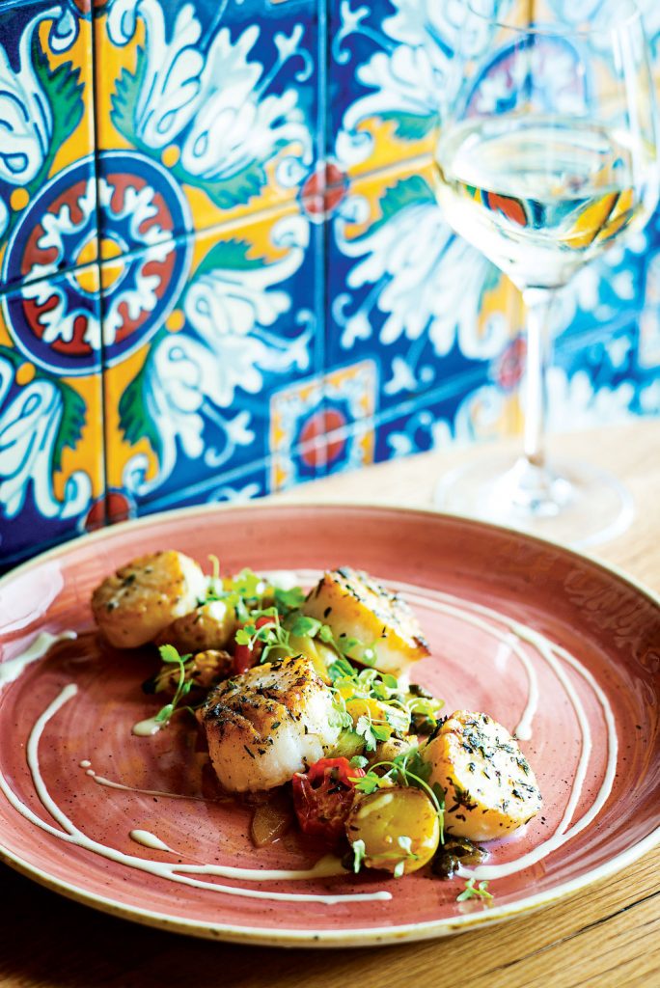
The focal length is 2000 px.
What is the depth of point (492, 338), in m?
0.913
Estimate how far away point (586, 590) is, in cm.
72.2
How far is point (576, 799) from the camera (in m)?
0.626
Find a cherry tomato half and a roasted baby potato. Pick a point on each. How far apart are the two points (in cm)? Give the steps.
Cherry tomato half: pixel (325, 797), depth ≈ 60.0 cm
Roasted baby potato: pixel (396, 828), depth ≈ 58.3 cm
Difference across the image ≈ 2.1 cm
Depth difference = 60.0 − 58.3 = 1.7 cm
Total distance = √(difference across the image² + depth difference²) = √(2.1² + 1.7²) = 2.7 cm
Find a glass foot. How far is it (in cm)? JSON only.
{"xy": [539, 498], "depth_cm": 83.0}
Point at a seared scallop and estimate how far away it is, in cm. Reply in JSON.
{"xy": [269, 725], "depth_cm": 60.4}
